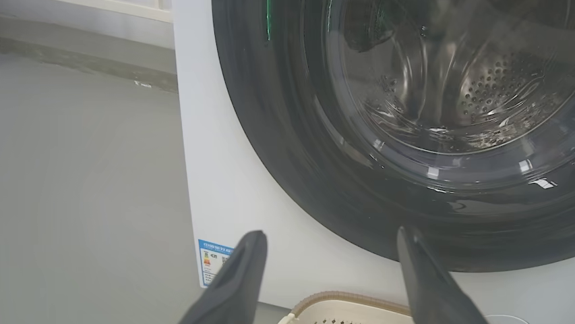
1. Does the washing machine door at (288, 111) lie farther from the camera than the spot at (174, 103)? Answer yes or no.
no
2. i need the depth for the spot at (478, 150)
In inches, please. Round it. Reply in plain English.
The spot at (478, 150) lies at roughly 13 inches from the camera.
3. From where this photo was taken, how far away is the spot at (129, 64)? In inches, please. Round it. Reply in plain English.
The estimated depth of the spot at (129, 64) from the camera is 45 inches.
